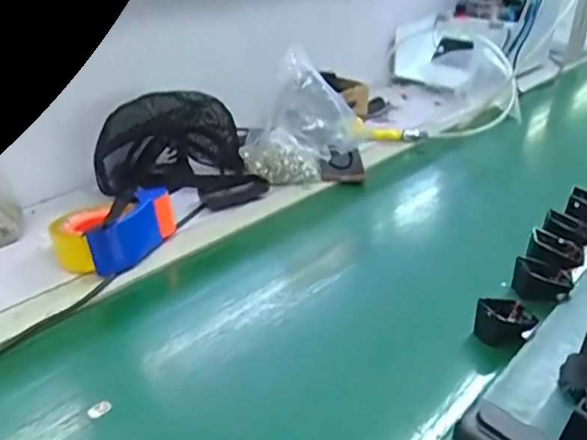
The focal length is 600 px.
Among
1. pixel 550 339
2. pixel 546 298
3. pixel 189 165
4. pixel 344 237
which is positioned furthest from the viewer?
pixel 344 237

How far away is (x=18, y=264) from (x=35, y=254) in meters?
0.026

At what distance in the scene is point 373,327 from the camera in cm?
122.2

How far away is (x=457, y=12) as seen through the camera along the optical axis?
1.641m

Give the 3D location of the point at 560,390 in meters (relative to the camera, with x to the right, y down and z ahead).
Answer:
(0.260, 0.166, 0.581)

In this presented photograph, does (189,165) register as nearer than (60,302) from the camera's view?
No

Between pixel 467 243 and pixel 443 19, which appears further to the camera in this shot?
pixel 443 19

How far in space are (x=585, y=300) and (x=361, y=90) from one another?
0.646 m

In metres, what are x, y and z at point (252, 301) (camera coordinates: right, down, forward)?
(-0.048, 0.096, 0.697)

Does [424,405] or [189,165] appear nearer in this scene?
[189,165]

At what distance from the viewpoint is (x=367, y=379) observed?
4.037 feet

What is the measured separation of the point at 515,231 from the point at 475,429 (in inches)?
26.78

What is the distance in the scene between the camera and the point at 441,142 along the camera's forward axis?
1.216 metres

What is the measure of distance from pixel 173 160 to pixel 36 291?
0.384 m

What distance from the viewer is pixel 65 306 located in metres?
0.682

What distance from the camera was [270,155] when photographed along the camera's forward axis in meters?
0.993

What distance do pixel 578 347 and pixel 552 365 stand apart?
0.036m

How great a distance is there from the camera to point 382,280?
120.6 centimetres

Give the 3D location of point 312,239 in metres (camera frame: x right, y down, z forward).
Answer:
(0.036, 0.038, 1.138)

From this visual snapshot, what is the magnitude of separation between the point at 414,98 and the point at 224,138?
2.143ft

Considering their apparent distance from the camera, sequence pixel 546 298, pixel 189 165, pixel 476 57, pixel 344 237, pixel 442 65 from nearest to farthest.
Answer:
pixel 546 298
pixel 189 165
pixel 344 237
pixel 476 57
pixel 442 65

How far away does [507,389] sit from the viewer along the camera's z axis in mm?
576

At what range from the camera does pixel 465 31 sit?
158.9 centimetres
